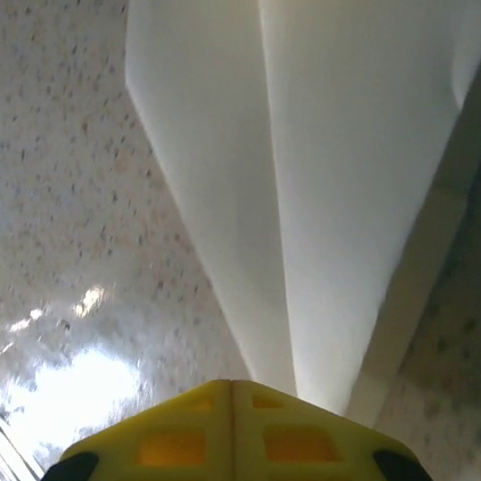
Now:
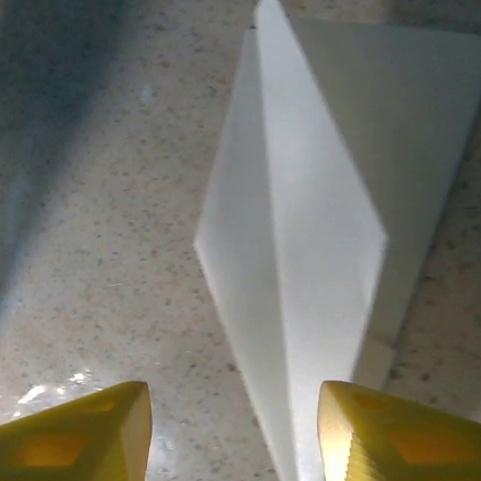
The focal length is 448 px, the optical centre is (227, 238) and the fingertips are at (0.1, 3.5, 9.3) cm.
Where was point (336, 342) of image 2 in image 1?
[373, 214]
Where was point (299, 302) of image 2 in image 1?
[305, 162]
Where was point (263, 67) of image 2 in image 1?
out of view
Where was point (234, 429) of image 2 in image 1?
[225, 367]
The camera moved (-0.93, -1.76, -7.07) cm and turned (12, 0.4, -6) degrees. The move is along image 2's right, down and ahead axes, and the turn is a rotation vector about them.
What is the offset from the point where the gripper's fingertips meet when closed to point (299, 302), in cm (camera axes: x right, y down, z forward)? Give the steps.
Match in image 1: (305, 162)
Lens distortion: small
Corrected for the turn = (305, 162) rotated by (-12, -0.4, 6) degrees = (303, 265)
Shift in y = 265 - 302 = -37 px
Pixels from centre = 265 - 238 = 27 px
Depth = (focal length * move down - pixels from centre * move ahead) / shift = (448 * (-1.76) - 27 * (-7.07)) / (-37) = (-788.48 - (-190.89)) / (-37) = -597.59 / (-37) = 16.2 cm
Right of the camera = (x - centre x) * depth / focal length = (299 - 227) * 16.2 / 448 = 2.6 cm
Down from the camera = (y - centre y) * depth / focal length = (302 - 238) * 16.2 / 448 = 2.3 cm
From the fingertips = (right, down, depth) - fingertips = (2.6, 2.3, 16.2) - (0.1, 3.5, 9.3) = (2.5, -1.2, 6.9) cm
Is that point where the fingertips would close? no
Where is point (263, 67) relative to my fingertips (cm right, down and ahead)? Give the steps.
Match in image 1: out of view, so can't triangulate
Estimated depth: about 16.2 cm
Right of the camera = (x - centre x) * depth / focal length = (263 - 227) * 16.2 / 448 = 1.3 cm
Down from the camera = (y - centre y) * depth / focal length = (67 - 238) * 16.2 / 448 = -6.2 cm
From the fingertips = (right, down, depth) - fingertips = (1.3, -6.2, 16.2) - (0.1, 3.5, 9.3) = (1.2, -9.7, 6.9) cm
Is that point where the fingertips would close? no
